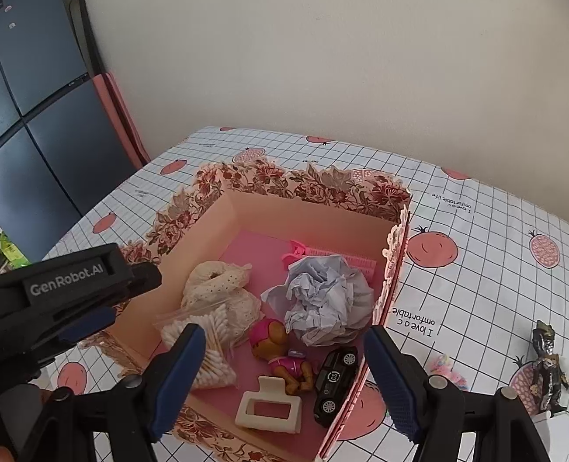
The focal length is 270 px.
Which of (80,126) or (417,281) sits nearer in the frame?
(417,281)

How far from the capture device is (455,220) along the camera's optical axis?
0.328 meters

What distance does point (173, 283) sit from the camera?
0.945 ft

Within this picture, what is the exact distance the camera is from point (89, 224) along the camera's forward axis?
0.531m

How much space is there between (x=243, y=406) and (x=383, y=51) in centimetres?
57.7

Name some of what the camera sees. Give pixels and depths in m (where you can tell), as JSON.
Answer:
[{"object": "dark shiny wrapper", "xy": [548, 367]}, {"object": "black toy car", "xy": [334, 380], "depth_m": 0.191}, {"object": "pink comb", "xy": [359, 262]}, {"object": "pink toy dog", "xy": [277, 345], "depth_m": 0.221}, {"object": "white hair clip", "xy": [268, 411], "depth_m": 0.195}, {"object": "dark fridge", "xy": [28, 91]}]

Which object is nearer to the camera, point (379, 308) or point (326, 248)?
point (379, 308)

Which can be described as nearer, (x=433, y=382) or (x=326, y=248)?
(x=433, y=382)

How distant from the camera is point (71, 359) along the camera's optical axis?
272 mm

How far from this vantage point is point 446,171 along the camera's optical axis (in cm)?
40.9

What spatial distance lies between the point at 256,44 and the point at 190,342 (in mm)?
691

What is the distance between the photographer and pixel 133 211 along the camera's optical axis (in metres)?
0.511

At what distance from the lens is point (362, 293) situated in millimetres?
218

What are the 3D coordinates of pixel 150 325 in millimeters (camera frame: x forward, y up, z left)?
(262, -104, 151)

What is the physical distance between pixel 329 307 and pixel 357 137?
0.483 m

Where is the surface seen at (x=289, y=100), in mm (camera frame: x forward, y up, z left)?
(623, 331, -12)

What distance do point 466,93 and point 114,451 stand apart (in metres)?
0.566

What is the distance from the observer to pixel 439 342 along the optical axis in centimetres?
22.1
